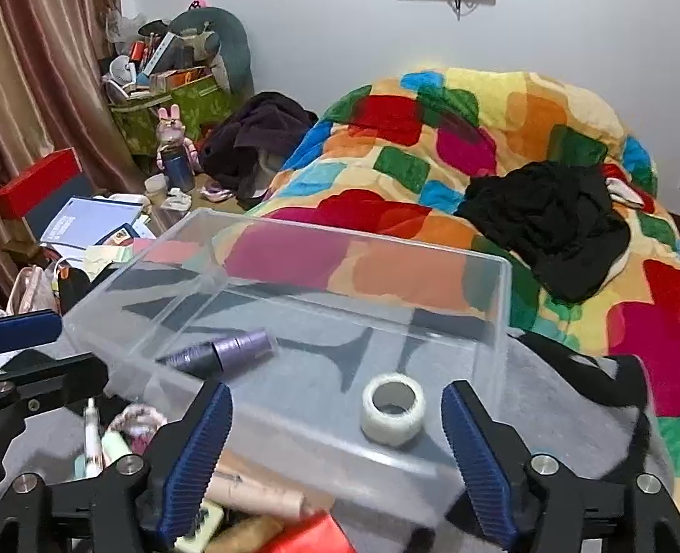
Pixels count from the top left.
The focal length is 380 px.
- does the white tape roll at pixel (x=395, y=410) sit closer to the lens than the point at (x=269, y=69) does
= Yes
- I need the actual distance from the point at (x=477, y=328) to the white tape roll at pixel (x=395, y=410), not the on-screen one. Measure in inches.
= 3.8
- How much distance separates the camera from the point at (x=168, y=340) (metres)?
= 0.298
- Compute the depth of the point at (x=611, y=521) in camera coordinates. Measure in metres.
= 0.055
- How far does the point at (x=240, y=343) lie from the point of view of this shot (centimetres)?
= 27.0
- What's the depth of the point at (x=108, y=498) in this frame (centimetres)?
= 5.8
